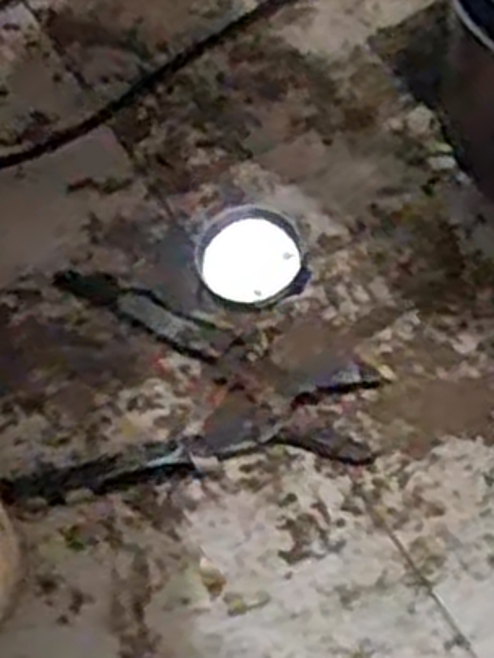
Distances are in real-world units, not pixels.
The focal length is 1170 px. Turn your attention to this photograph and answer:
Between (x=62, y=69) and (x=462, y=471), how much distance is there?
0.332 metres

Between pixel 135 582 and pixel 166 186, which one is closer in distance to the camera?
pixel 135 582

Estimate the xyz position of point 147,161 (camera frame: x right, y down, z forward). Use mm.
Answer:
(-56, -93, 645)

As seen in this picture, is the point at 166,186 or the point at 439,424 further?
the point at 166,186

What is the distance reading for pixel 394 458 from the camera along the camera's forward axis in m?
0.554

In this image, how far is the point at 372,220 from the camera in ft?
2.019

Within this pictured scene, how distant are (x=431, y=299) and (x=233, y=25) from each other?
21.7cm

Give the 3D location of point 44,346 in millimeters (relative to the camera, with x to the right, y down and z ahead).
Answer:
(-103, 9, 601)

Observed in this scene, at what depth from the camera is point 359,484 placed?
0.551 m

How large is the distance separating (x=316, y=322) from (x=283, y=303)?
0.064 feet

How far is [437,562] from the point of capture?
0.533 metres

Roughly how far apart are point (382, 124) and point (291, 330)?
13.6 cm

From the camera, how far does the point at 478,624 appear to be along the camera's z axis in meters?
0.520

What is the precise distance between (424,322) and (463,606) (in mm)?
138

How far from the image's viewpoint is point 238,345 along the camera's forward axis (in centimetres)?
58.1

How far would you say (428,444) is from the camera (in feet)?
1.820

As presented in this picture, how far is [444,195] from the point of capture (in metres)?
0.618

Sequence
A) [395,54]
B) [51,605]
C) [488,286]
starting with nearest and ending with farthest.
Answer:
1. [51,605]
2. [488,286]
3. [395,54]

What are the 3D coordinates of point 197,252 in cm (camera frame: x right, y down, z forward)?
(-2.6, -4.0, 61.1)

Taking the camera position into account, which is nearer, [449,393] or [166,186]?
[449,393]

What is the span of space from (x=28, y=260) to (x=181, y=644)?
0.708 feet

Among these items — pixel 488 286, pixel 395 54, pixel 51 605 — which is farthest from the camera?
pixel 395 54

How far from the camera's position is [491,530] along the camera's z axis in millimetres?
536
